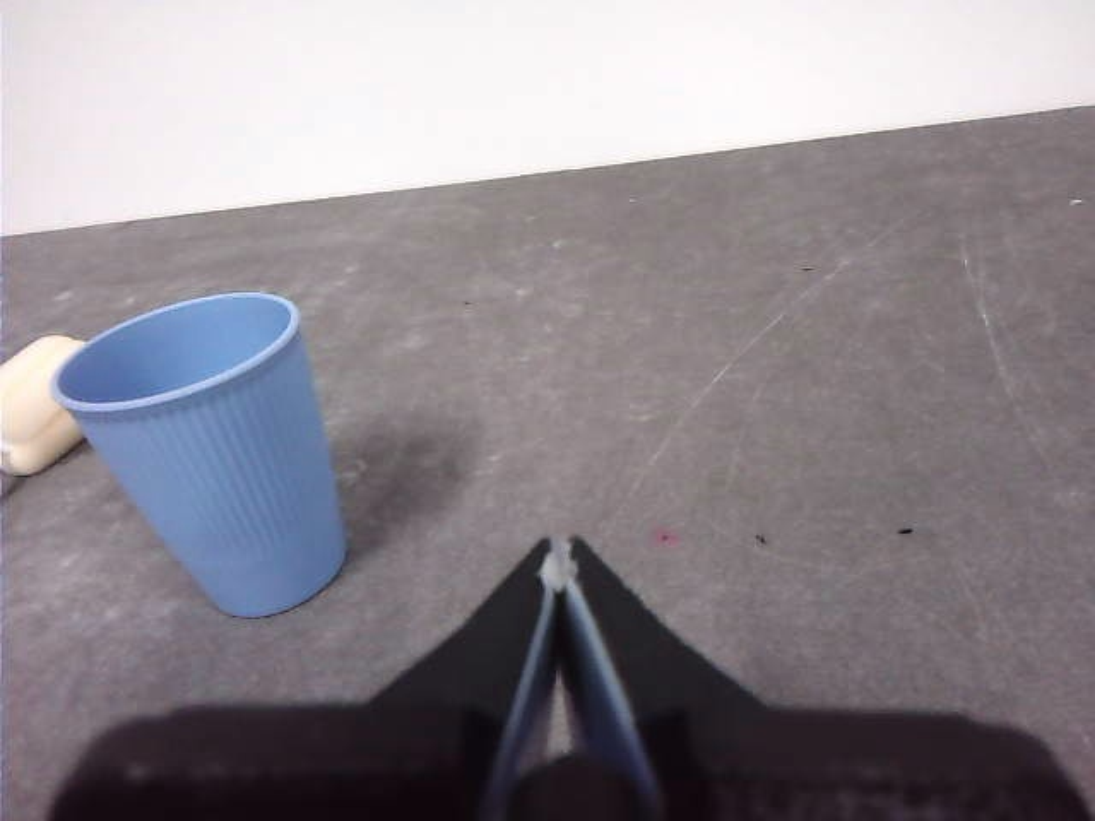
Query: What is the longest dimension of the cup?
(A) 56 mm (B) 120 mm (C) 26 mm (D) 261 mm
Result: B
